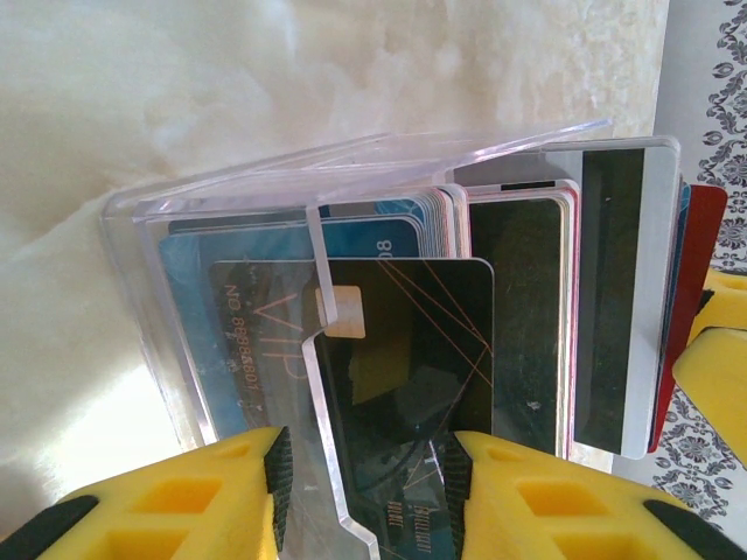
required lateral move for the red card @ <706, 198> ... right
remaining stroke from fingertips to the red card @ <706, 198> (cm) ... 4.1
the credit card @ <409, 384> sideways distance from gripper (cm; use signs: + is right) ... 0.7
